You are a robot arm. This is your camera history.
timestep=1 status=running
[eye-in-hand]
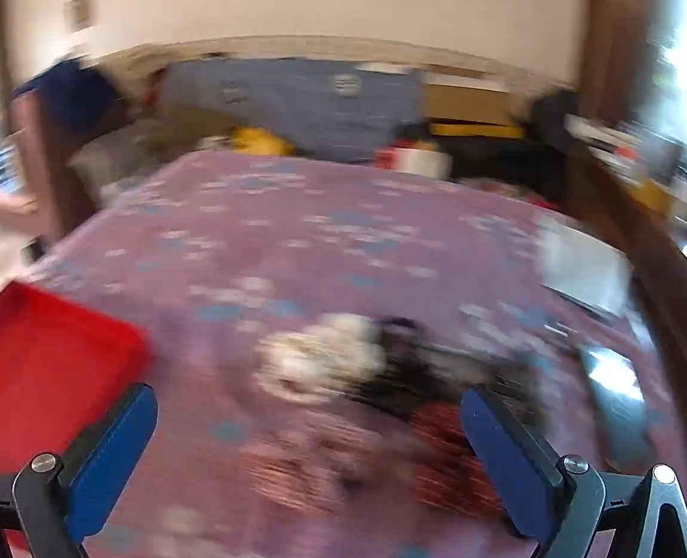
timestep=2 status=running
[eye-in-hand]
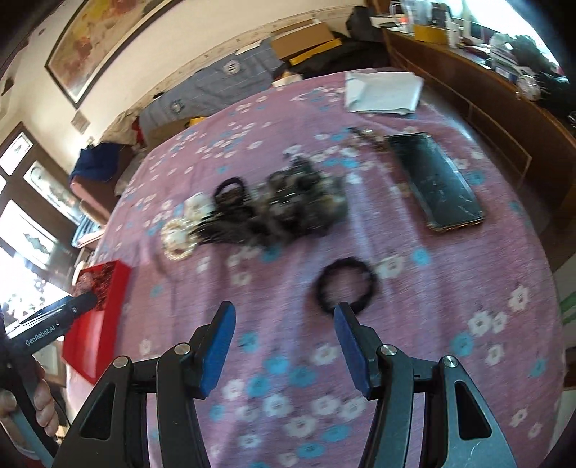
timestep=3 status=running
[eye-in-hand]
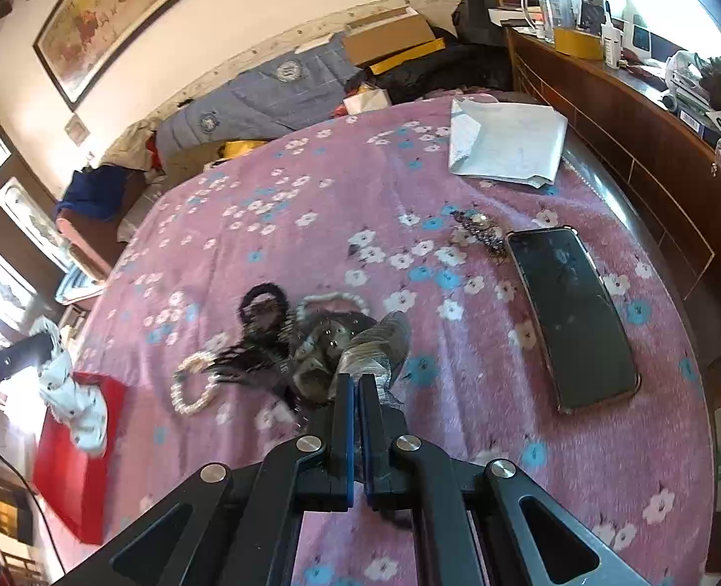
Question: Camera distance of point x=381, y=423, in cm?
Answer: 8.9

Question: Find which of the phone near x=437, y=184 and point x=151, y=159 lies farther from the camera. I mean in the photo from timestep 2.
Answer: point x=151, y=159

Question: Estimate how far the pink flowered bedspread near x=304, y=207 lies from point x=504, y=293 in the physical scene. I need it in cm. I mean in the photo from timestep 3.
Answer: 26.6

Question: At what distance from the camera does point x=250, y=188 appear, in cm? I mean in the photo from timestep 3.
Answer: 47.5

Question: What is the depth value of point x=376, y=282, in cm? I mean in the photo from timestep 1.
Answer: 43.4

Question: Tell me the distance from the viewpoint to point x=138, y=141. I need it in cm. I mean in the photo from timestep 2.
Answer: 160.6

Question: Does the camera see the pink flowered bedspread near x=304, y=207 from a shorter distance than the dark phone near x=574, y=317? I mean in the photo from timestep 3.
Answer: no

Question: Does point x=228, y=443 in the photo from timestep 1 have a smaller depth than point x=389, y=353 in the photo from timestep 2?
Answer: no

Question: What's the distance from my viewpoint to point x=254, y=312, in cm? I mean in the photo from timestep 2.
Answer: 21.3

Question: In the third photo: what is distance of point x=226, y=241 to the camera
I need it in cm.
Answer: 39.8

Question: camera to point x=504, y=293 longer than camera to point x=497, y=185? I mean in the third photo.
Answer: no

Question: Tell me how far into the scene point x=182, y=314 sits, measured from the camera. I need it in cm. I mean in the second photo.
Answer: 24.4

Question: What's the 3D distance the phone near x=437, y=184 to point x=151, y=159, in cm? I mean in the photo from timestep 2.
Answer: 79.3

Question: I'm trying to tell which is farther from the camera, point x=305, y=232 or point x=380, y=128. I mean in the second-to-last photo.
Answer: point x=380, y=128

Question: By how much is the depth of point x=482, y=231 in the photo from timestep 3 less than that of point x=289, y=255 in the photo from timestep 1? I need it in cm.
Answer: 19.9

